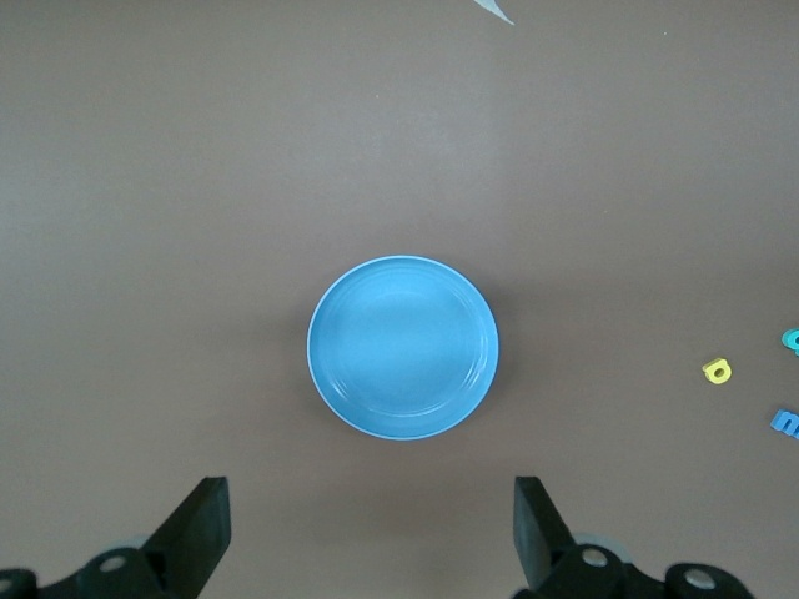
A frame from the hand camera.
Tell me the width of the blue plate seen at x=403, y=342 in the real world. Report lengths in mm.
196
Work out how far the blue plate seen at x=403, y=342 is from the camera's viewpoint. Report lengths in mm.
516
